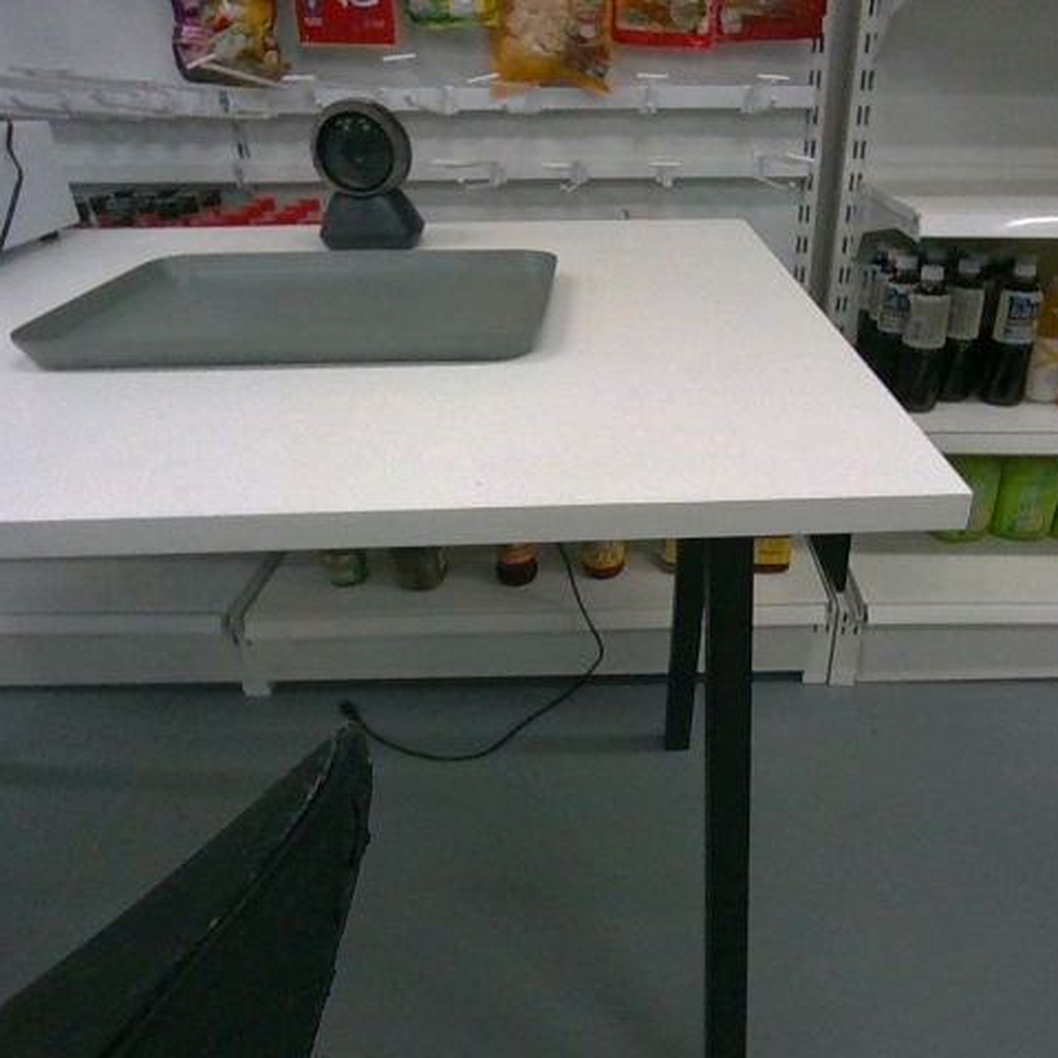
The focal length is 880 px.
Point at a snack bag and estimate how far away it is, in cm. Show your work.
Pixel: (549, 42)
Endpoints: (492, 41), (609, 45)
Span in the image = √((609 − 492)² + (45 − 41)²) = 117 px
Actual span ≈ 17.4 cm
Depth = focal length × actual span ÷ span in the image = 880 × 17.4 ÷ 117 = 130.9 cm
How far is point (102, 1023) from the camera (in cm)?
6.1
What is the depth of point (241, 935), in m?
0.072
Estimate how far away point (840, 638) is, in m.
1.402
